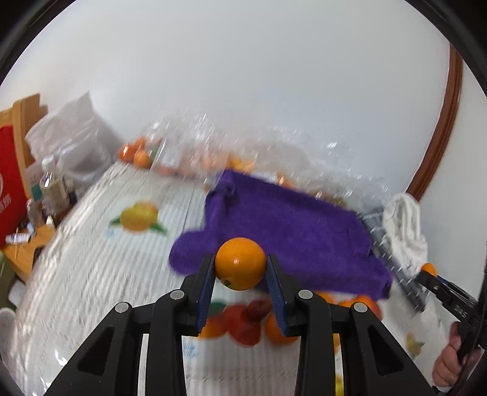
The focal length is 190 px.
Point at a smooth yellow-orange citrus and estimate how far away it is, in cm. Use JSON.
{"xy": [240, 259], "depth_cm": 10.6}
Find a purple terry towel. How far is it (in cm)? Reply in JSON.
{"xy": [320, 242], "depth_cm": 32.2}
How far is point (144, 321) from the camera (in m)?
0.06
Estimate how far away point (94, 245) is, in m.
0.17
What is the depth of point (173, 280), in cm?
18.8
